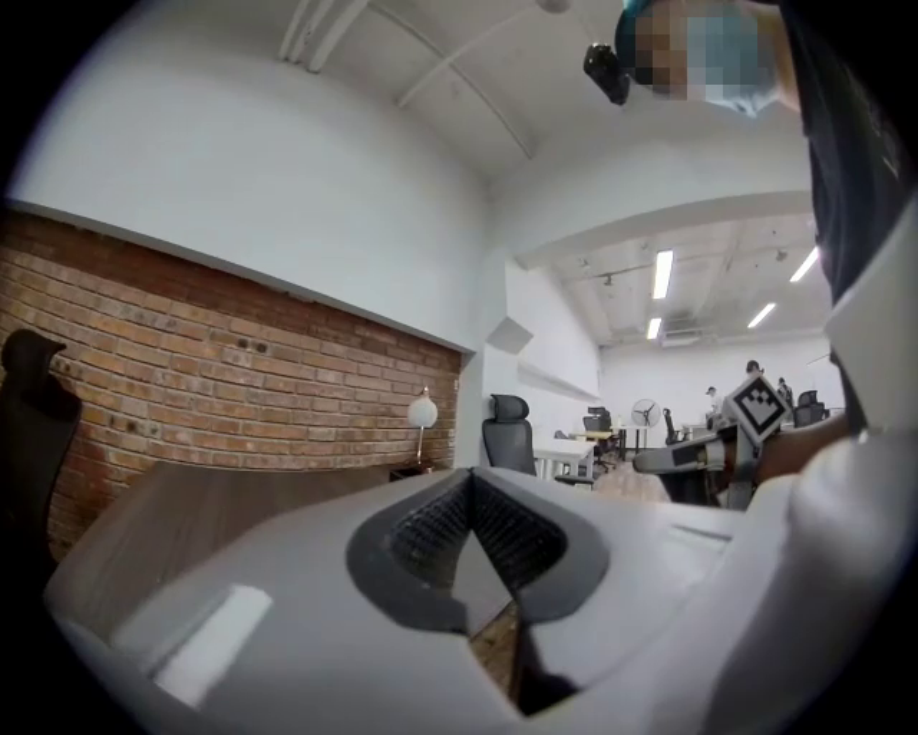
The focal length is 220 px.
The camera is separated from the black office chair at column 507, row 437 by 116.6 centimeters.
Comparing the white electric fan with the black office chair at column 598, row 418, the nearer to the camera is the black office chair.
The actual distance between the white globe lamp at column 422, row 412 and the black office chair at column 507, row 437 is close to 54.8 centimeters.
